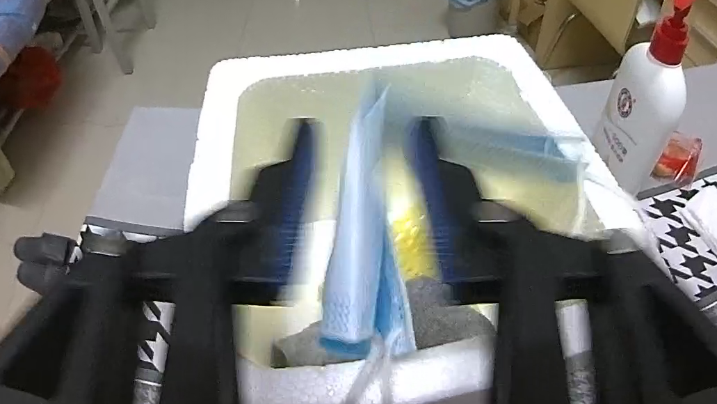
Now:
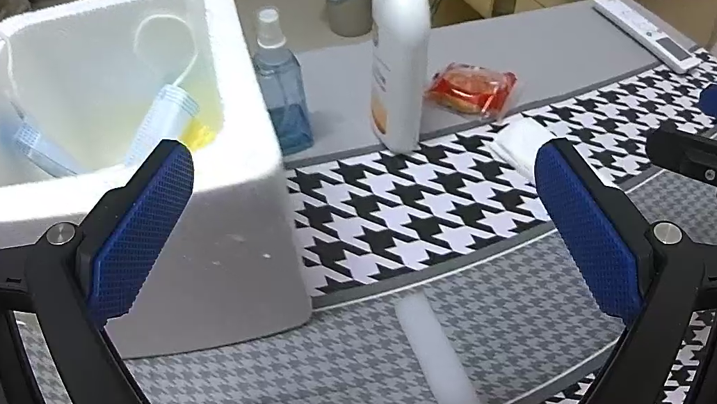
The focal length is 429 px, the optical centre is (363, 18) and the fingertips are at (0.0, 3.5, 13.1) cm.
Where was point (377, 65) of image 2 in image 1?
[618, 135]
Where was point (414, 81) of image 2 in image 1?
[653, 154]
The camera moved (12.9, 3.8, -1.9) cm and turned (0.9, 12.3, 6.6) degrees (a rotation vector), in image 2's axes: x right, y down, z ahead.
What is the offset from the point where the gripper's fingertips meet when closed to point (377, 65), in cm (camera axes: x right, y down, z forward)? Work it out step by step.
Match in image 1: (618, 135)
Lens distortion: too large to triangulate
Depth by eye: about 32.6 cm
Right of the camera = (x - centre x) * depth / focal length = (377 - 363) * 32.6 / 429 = 1.1 cm
Down from the camera = (y - centre y) * depth / focal length = (65 - 18) * 32.6 / 429 = 3.6 cm
Offset = (right, down, depth) - fingertips = (1.1, 3.6, 32.6) - (0.0, 3.5, 13.1) = (1.1, 0.1, 19.5) cm
Is that point where the fingertips would close? no
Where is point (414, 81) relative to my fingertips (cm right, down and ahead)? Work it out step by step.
Match in image 1: (653, 154)
Lens distortion: too large to triangulate
Depth by eye: about 31.1 cm
Right of the camera = (x - centre x) * depth / focal length = (414 - 363) * 31.1 / 429 = 3.7 cm
Down from the camera = (y - centre y) * depth / focal length = (81 - 18) * 31.1 / 429 = 4.6 cm
Offset = (right, down, depth) - fingertips = (3.7, 4.6, 31.1) - (0.0, 3.5, 13.1) = (3.7, 1.1, 18.0) cm
Is that point where the fingertips would close? no
